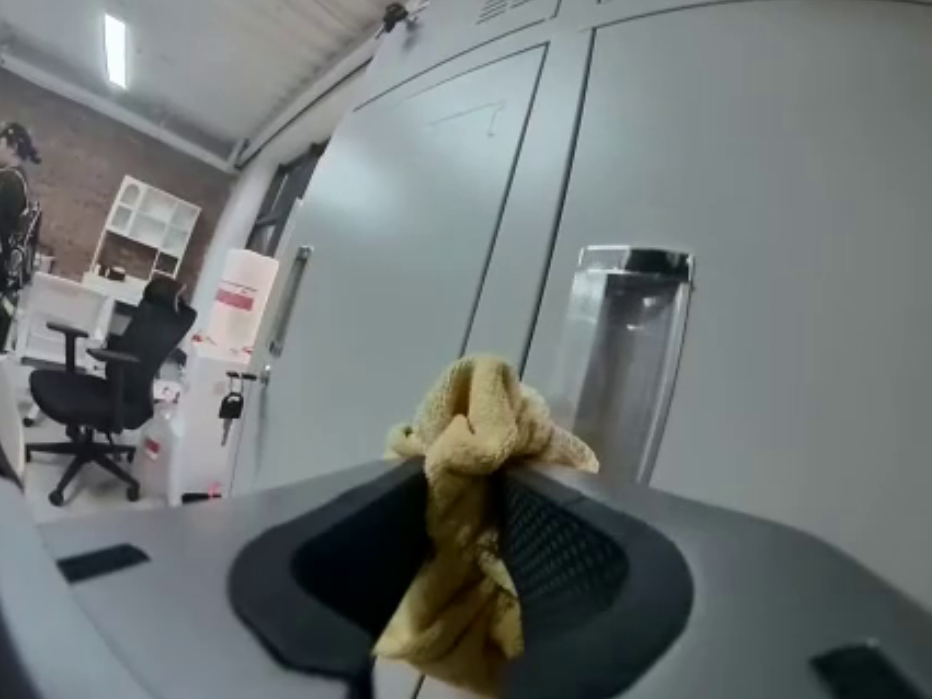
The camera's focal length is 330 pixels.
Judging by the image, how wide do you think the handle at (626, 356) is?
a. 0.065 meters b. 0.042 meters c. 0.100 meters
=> b
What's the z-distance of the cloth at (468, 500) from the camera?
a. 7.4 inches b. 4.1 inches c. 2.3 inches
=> b
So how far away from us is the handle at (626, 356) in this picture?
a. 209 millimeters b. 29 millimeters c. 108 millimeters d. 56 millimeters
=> c
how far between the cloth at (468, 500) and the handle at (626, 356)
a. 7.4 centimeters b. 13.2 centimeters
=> a
